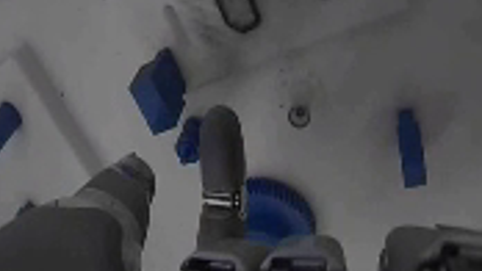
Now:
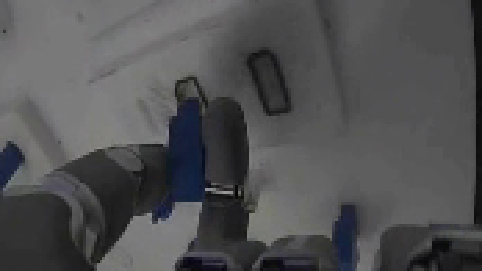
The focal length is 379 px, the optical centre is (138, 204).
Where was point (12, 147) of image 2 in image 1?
[7, 108]
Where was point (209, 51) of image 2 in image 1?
out of view
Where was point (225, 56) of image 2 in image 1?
out of view
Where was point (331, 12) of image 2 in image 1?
out of view
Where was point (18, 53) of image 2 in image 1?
out of view
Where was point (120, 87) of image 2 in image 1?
out of view
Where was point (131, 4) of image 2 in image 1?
out of view
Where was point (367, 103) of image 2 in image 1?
out of view
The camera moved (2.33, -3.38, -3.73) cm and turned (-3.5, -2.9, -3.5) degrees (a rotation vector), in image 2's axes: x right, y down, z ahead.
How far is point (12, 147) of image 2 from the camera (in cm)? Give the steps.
Match in image 1: (7, 108)
Lens distortion: too large to triangulate
Estimated depth ≈ 25.6 cm
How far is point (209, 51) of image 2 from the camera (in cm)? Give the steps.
Match in image 1: out of view, so can't triangulate
Estimated depth ≈ 14.7 cm
